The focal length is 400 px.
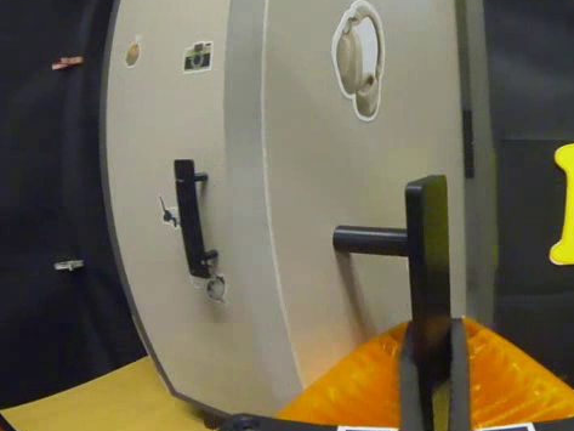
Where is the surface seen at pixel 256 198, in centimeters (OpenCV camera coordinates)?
(-1.0, -0.6, 12.9)

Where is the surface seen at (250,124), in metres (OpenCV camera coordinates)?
(-0.013, -0.033, 0.126)

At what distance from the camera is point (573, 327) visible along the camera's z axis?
2.251 ft

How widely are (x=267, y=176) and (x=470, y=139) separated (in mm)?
323

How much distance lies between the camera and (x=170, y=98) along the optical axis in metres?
0.45

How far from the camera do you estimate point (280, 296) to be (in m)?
0.13

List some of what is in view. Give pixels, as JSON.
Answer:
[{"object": "open door", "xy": [342, 103]}]

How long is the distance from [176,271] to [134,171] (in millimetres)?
159

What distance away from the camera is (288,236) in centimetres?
13.7

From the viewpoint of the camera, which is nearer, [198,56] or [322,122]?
[322,122]

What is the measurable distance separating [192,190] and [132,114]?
0.18 meters

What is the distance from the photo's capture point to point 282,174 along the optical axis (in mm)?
133

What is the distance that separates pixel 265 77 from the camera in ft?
0.40

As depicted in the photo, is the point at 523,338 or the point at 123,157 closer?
the point at 123,157

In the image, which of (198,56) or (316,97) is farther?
(198,56)

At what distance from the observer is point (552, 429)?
0.200ft

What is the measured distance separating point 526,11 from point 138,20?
716 mm

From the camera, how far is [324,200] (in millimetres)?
154
